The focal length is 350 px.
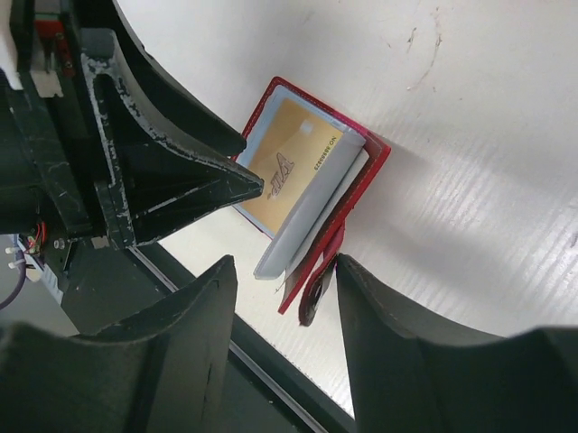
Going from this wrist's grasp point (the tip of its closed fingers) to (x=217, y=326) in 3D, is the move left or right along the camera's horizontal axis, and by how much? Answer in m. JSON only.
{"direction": "left", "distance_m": 0.021}

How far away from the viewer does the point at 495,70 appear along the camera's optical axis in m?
0.187

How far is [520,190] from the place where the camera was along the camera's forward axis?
183mm

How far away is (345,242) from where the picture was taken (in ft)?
0.774

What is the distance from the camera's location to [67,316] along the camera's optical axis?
427 millimetres

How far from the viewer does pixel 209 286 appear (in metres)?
0.105

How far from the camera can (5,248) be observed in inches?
19.81

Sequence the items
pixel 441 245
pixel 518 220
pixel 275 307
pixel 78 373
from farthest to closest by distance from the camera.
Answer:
pixel 275 307, pixel 441 245, pixel 518 220, pixel 78 373

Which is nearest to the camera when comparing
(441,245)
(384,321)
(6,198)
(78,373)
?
(78,373)

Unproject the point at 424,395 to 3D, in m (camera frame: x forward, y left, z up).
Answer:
(0.057, -0.022, -0.029)

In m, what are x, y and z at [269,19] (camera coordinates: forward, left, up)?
(0.262, 0.015, 0.151)

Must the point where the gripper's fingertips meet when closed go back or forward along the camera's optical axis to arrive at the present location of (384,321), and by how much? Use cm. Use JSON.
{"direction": "back", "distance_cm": 7.0}

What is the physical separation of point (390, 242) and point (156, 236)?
0.449ft

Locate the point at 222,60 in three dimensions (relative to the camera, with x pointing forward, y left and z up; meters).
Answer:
(0.287, 0.055, 0.132)

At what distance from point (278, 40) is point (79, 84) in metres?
0.172

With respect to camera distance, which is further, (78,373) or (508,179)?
(508,179)

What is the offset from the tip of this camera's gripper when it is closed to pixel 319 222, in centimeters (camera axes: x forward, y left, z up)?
(3.5, -1.7, 1.7)

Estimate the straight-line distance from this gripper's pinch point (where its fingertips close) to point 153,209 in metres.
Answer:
0.071

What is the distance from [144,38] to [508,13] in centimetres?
30.8

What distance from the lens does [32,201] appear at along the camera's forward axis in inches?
16.53

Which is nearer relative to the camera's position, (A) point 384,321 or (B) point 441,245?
(A) point 384,321

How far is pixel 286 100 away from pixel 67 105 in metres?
0.149

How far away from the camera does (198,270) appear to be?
310mm

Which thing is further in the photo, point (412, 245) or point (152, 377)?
point (412, 245)

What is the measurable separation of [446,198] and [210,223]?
0.186 meters

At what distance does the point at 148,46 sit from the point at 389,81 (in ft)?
0.803

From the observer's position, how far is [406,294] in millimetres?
215
